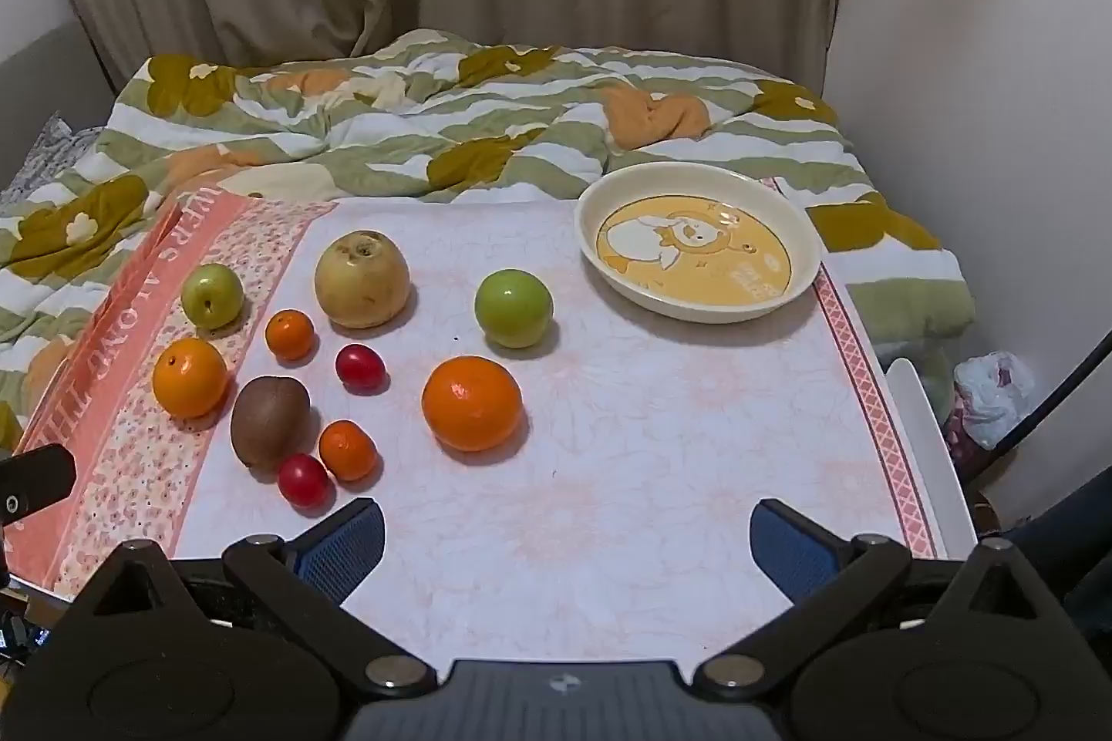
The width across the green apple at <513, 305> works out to 5.2 cm.
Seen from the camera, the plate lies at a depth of 46.5 cm.
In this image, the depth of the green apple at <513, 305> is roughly 36.7 cm.
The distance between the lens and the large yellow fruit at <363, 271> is 37.6 cm.
